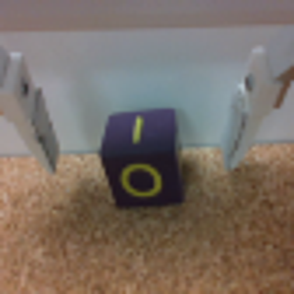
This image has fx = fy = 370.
[request] What gripper opening do I need for the purple block located at (141, 155), in millimetres?
[reply] 33 millimeters
